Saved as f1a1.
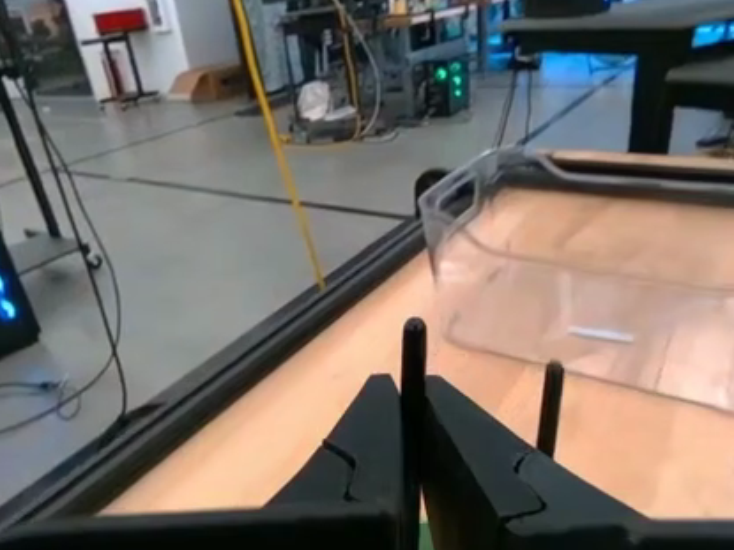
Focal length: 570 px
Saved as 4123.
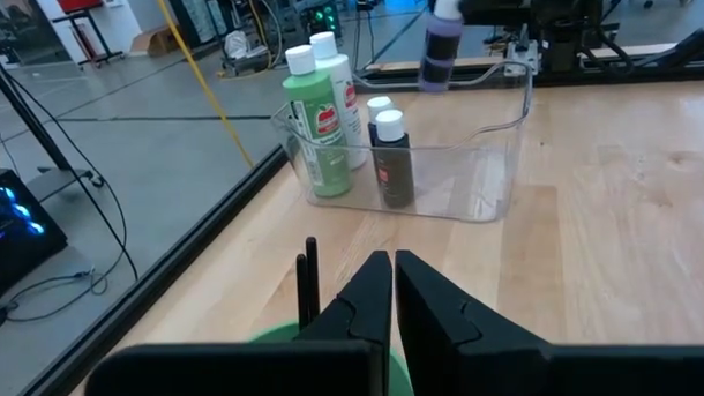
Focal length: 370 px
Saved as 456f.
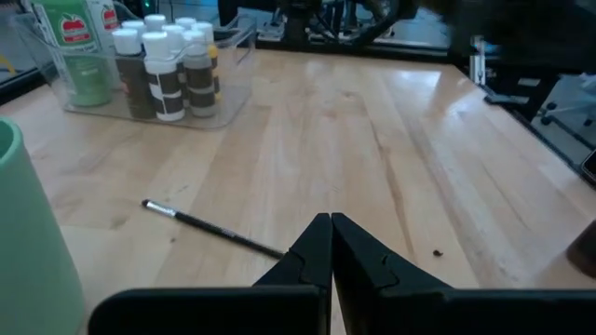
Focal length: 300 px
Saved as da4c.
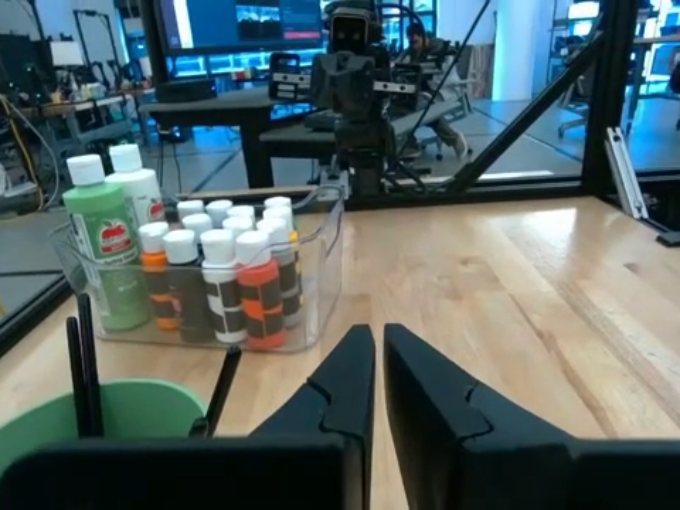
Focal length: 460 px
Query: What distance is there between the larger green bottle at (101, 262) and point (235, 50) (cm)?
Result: 102.6 cm
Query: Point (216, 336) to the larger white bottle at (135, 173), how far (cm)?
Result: 18.3 cm
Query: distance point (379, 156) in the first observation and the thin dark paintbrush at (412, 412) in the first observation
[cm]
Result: 385.5 cm
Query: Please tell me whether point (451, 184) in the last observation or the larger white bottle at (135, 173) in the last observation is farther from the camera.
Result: point (451, 184) in the last observation
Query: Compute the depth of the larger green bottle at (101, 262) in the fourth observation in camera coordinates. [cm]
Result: 40.5 cm
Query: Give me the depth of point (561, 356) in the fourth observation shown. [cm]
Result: 36.4 cm
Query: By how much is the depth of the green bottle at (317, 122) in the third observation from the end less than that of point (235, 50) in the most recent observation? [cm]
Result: 86.7 cm
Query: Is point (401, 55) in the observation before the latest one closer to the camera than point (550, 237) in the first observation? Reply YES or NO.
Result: NO
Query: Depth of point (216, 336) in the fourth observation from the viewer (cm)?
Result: 40.1 cm
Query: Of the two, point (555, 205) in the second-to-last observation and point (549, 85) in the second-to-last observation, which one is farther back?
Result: point (549, 85) in the second-to-last observation
